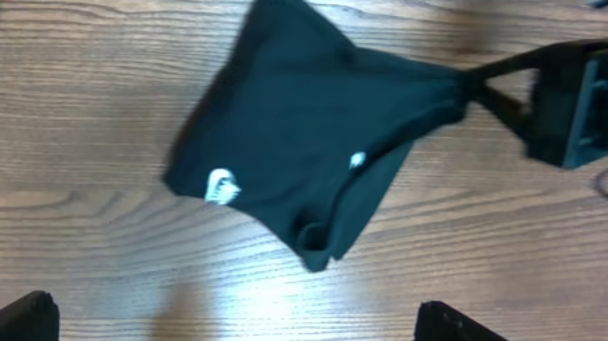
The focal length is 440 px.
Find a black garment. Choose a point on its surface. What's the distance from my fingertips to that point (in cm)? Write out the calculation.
Where the fingertips would meet: pixel (235, 316), depth ≈ 9.5 cm
Black garment: pixel (316, 109), depth ≈ 36.6 cm
Ahead = object depth − fingertip depth = 36.6 − 9.5 = 27.1 cm
Right of the fingertips ≈ 6.5 cm
Down from the fingertips ≈ -7.8 cm
Distance = √(ahead² + right² + down²) = √(27.1² + 6.5² + (-7.8)²) = 28.9 cm
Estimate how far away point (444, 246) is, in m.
0.41
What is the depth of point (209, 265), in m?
0.40
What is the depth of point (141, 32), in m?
0.35
